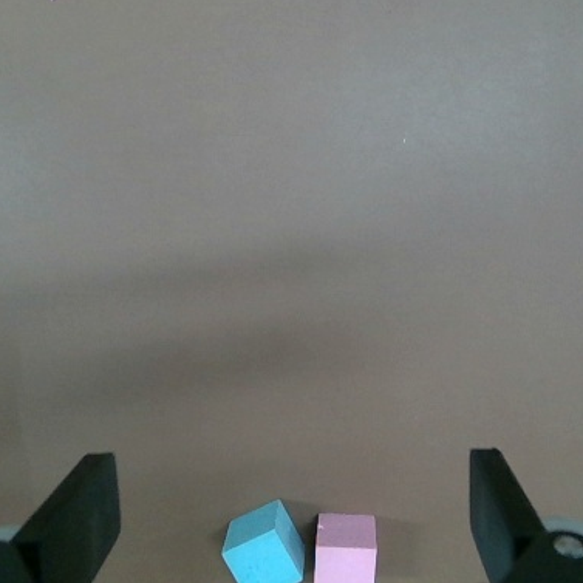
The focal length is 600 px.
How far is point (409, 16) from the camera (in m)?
0.570
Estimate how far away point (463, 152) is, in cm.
58.4
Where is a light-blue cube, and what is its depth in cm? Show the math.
Position in the image: (263, 546)
Opposite edges: (228, 569), (298, 536)
Size in the image = √((298 - 228)² + (569 - 536)²) = 77 px
Real size ≈ 7.6 cm
Depth = focal length · real size / size in the image = 600 · 7.6 / 77 = 59.2 cm
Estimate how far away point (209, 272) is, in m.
0.606
